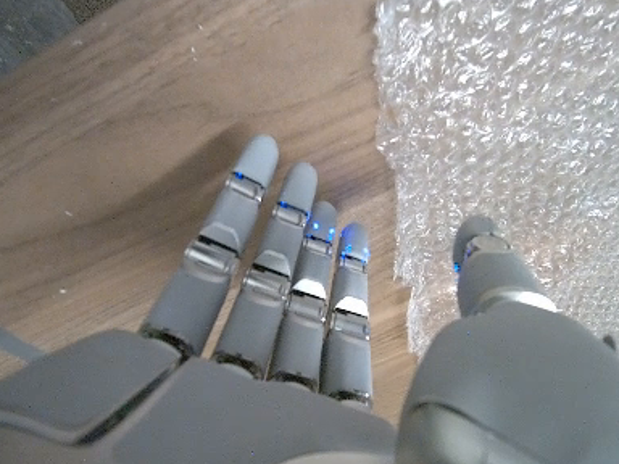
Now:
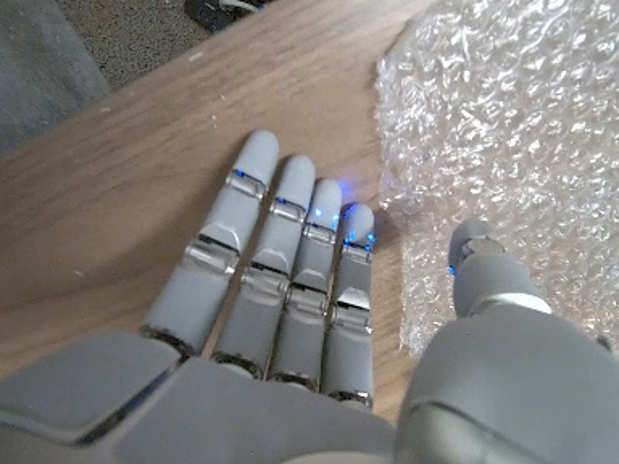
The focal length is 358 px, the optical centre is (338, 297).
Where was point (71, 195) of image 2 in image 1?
[52, 135]
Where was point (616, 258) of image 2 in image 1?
[590, 190]
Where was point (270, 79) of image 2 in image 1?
[249, 7]
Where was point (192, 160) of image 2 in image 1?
[174, 96]
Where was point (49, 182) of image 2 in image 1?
[27, 122]
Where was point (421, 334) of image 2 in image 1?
[401, 261]
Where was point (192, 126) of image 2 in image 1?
[171, 59]
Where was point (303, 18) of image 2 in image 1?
out of view
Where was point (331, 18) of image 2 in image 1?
out of view
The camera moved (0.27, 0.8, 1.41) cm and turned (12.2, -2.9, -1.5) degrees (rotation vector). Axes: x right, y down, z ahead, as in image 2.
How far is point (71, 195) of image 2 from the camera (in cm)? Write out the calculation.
In image 1: (52, 135)
Lens distortion: small, but non-square pixels can throw off triangulation
Estimated depth ≈ 15.3 cm
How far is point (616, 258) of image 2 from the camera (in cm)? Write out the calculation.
In image 1: (590, 190)
Lens distortion: small, but non-square pixels can throw off triangulation
Estimated depth ≈ 20.3 cm
